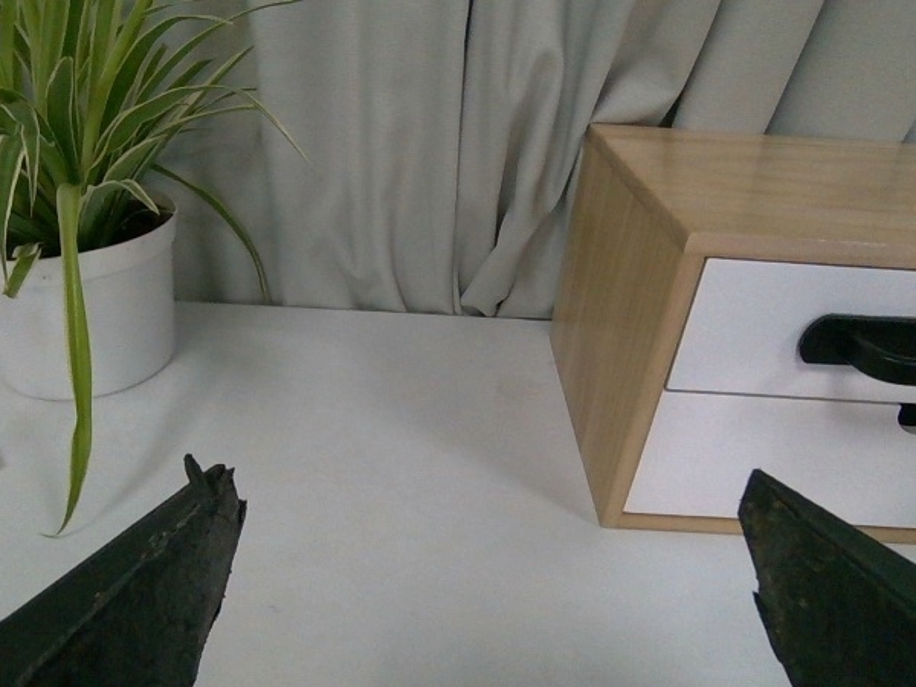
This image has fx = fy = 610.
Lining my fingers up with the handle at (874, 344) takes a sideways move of 21.7 centimetres to the right.
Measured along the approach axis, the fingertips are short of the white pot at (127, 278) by 35.5 centimetres.
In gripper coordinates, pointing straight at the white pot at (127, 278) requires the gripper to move down.
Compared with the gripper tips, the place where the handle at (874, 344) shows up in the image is higher.
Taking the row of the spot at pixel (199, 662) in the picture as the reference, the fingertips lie above it.
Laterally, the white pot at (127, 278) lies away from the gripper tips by 23.4 centimetres to the left.
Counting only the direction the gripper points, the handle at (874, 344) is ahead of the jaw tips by 19.4 centimetres.
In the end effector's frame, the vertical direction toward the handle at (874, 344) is down.
